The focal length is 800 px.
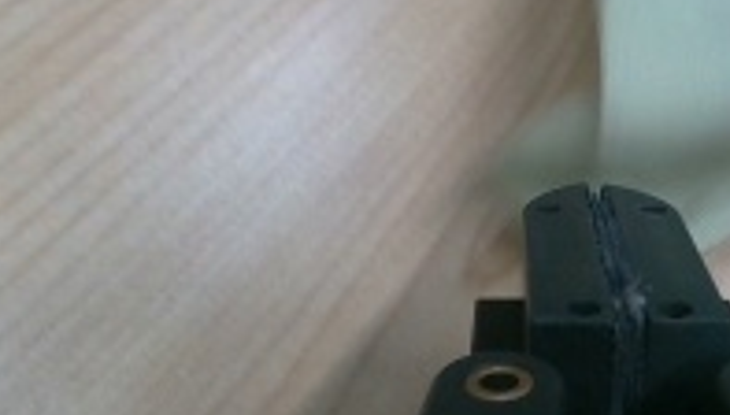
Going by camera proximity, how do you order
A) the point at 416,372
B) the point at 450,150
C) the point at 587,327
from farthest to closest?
the point at 450,150, the point at 416,372, the point at 587,327

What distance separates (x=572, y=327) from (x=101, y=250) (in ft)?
0.26

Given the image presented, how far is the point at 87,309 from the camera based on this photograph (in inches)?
4.74

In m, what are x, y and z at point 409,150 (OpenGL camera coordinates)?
(0.008, 0.010, -0.138)

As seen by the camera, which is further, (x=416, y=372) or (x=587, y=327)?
(x=416, y=372)

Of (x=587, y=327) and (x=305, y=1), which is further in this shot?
(x=305, y=1)

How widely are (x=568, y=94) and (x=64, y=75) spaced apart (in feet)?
0.28

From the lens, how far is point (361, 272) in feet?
0.41

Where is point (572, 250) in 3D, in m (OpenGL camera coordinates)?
(0.022, -0.004, -0.082)

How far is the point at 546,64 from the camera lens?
0.15 meters

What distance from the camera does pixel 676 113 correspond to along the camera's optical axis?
0.10 m

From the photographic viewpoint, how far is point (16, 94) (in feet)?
0.45

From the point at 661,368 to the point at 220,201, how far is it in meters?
0.08

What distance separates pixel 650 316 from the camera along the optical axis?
7.0 centimetres

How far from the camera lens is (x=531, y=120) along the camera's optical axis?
0.14 meters

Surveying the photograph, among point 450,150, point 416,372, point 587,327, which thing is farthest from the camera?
point 450,150

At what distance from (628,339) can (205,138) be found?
85 millimetres

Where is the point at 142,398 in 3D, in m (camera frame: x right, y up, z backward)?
(-0.029, -0.026, -0.114)

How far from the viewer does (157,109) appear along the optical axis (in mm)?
138

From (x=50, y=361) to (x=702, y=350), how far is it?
87mm

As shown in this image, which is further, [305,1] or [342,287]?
[305,1]

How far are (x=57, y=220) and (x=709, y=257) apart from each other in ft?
0.34

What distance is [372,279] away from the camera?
12.5 cm
